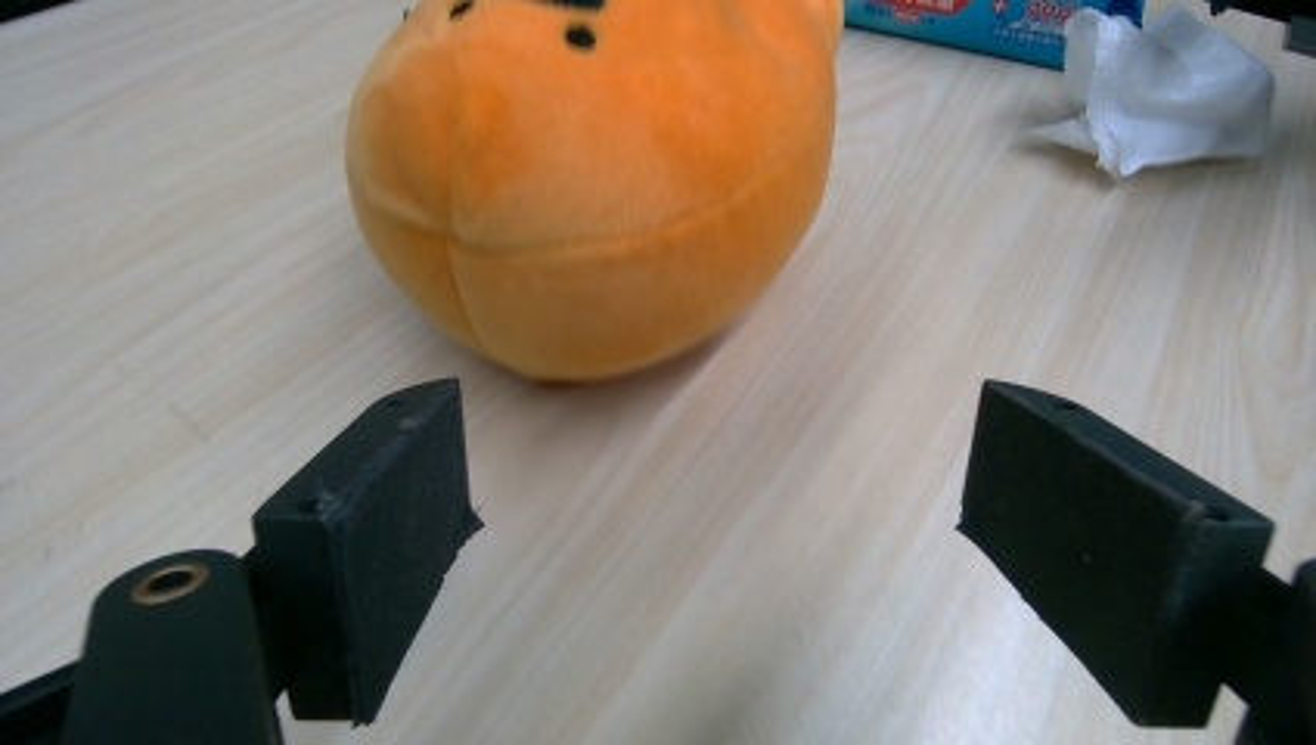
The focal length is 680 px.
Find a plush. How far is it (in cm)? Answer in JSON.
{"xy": [600, 172], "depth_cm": 14.0}
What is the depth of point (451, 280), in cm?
15.4
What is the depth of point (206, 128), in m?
0.274
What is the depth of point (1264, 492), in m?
0.192
